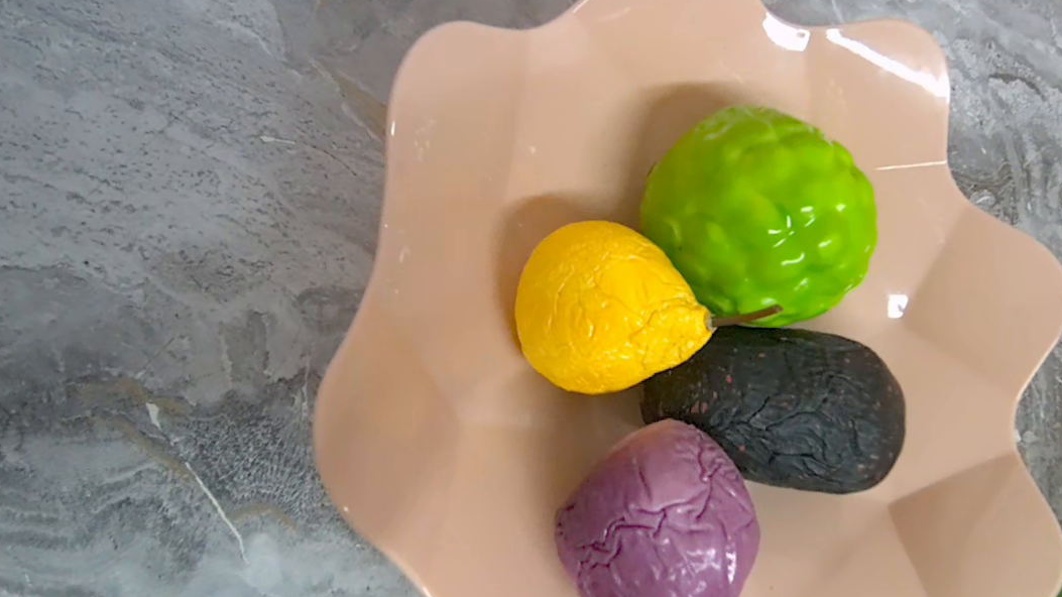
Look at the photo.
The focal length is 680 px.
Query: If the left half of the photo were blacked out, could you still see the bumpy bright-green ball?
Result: yes
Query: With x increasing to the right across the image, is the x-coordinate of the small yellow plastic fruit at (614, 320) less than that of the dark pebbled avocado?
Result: yes
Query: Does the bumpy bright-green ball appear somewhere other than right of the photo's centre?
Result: no
